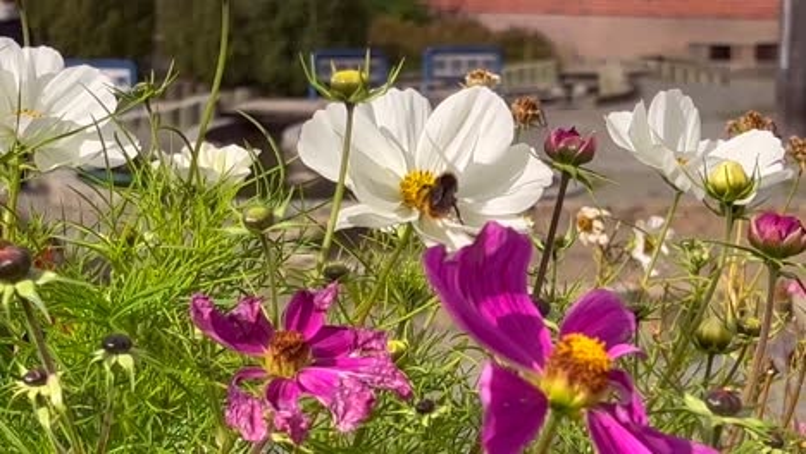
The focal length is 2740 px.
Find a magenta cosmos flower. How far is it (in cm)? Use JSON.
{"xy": [300, 363], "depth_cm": 74.9}
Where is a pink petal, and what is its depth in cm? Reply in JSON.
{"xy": [493, 294], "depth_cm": 70.4}
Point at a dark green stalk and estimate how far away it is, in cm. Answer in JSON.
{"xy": [550, 236], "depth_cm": 84.0}
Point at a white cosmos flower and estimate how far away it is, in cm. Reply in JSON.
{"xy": [429, 162], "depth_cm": 83.1}
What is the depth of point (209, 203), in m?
0.906
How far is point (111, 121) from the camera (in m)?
0.886
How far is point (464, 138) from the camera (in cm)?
83.5
